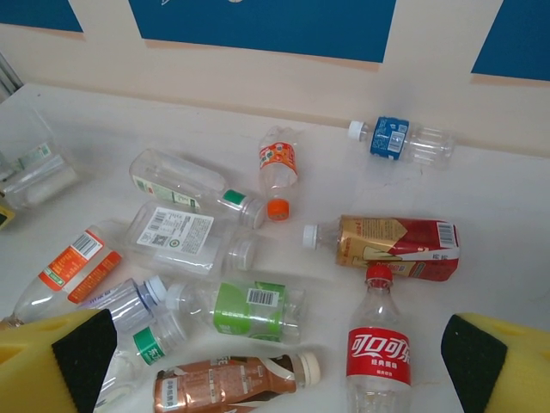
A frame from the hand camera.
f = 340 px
If you pan a magnifier downward starting at the photo's top edge, which of the brown bottle at (226,385) or the white-capped bottle at (170,178) does it pass over first? the white-capped bottle
After turning the picture upside down, would the brown bottle at (226,385) end up nearer the top edge than the white-capped bottle at (170,178)? yes
From the camera's perspective, if the gripper moves sideways to knock the brown bottle at (226,385) aside, is the gripper side closest to the brown bottle at (226,385) its right or left? left
Suppose both were swapped for identical balls at the same spots. Which ball would appear larger, the white-capped bottle at (170,178) or the brown bottle at (226,385)? the brown bottle
In photo terms, if a rope tied to the white-capped bottle at (170,178) is pulled rightwards, does the white-capped bottle at (170,178) move away from the centre or toward the centre? toward the centre
Which side of the gripper, from the camera's view, would an incorrect description put the brown bottle at (226,385) on, left or right? right
